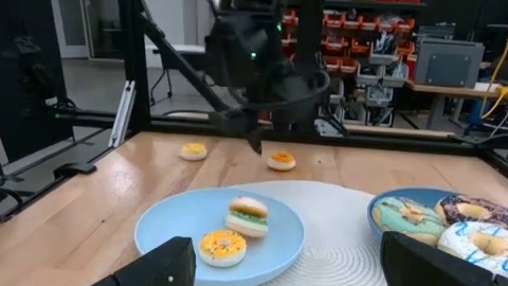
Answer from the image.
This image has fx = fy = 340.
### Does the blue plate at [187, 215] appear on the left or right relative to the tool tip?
In this image, the blue plate at [187, 215] sits on the gripper's left.

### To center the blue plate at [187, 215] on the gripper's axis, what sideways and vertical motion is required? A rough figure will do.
To center the blue plate at [187, 215] on the tool axis, the gripper moves 10 centimetres left and 13 centimetres down.

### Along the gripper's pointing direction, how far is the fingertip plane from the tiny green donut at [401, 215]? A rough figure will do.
The approach depth from the fingertips to the tiny green donut at [401, 215] is about 24 centimetres.

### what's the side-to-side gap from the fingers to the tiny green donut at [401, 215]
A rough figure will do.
Compared with the fingertips, the tiny green donut at [401, 215] sits off to the side by 15 centimetres right.

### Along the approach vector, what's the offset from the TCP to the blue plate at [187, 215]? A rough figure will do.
The approach depth from the fingertips to the blue plate at [187, 215] is about 29 centimetres.

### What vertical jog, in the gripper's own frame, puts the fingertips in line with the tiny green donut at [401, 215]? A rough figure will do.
For the arm to point straight at the tiny green donut at [401, 215], its up/down shift in gripper coordinates is 11 centimetres down.

